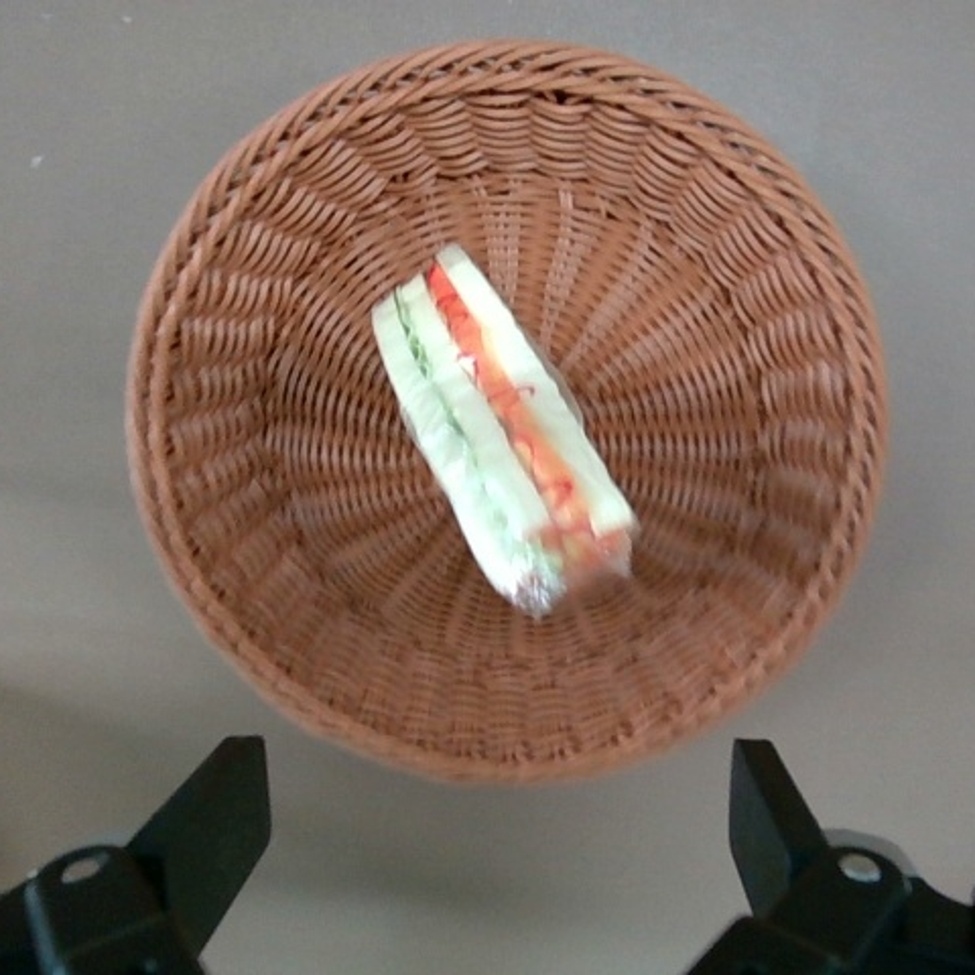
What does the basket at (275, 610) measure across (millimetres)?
288 mm
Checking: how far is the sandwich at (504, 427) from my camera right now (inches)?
10.3 in
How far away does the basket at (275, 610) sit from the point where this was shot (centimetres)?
34.1 cm
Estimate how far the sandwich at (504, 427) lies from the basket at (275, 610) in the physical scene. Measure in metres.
0.151 m
